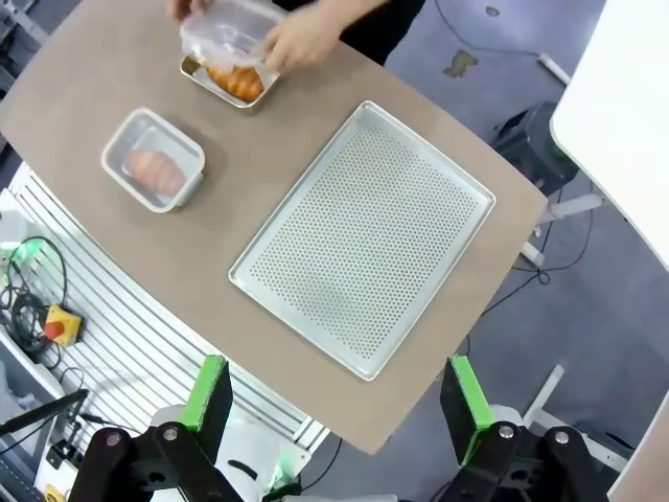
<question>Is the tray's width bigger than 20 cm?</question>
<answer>Yes</answer>
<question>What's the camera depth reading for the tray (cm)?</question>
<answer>Around 64.7 cm</answer>
